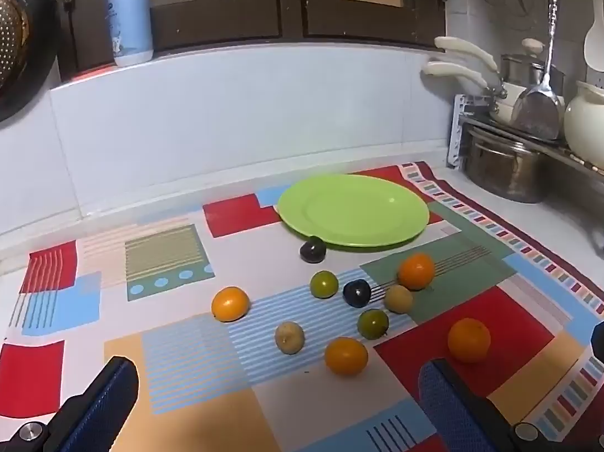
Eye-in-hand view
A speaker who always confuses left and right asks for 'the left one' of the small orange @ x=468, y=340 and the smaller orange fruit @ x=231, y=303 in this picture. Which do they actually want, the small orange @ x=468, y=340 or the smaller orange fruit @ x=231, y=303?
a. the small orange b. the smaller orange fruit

a

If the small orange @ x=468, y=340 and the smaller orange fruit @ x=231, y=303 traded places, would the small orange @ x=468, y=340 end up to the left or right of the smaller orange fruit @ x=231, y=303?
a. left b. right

a

